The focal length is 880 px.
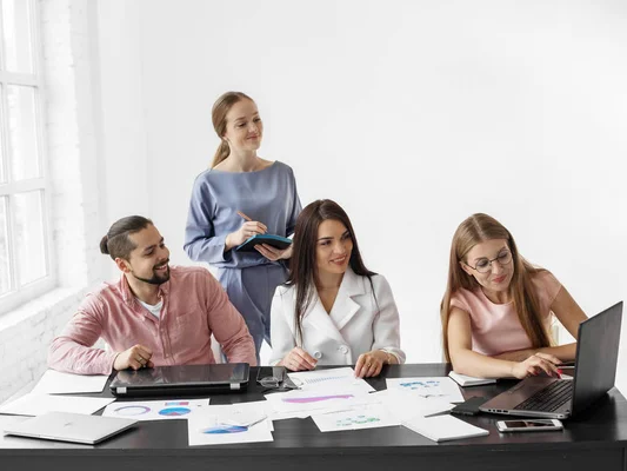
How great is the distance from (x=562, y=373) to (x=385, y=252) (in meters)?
3.85

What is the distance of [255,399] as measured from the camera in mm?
2494

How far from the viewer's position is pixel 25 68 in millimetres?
4433

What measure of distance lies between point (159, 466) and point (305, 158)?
4435 mm

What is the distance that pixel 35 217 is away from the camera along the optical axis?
4.47 metres

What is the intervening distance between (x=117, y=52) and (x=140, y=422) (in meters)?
3.71

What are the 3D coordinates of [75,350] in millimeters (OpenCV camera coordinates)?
(-760, 367, 2804)

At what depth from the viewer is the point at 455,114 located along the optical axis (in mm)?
6348

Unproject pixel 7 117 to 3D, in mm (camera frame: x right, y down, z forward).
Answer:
(-1443, -558, 4132)

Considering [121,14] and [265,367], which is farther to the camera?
[121,14]

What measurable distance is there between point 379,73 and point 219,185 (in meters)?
2.97

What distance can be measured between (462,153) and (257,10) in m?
1.80

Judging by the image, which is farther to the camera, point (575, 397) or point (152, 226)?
point (152, 226)

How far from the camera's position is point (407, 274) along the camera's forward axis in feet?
21.3

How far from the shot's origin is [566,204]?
6.39m

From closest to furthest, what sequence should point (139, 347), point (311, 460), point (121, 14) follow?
point (311, 460)
point (139, 347)
point (121, 14)

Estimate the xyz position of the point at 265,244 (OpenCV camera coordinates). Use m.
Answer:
(-0.19, 0.04, 3.50)

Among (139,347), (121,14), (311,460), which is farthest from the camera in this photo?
(121,14)

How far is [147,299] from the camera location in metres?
3.03

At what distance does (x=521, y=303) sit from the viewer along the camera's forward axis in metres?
2.87

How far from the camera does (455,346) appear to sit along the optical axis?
2777 millimetres

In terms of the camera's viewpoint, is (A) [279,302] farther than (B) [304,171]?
No

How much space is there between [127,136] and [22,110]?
1420 mm
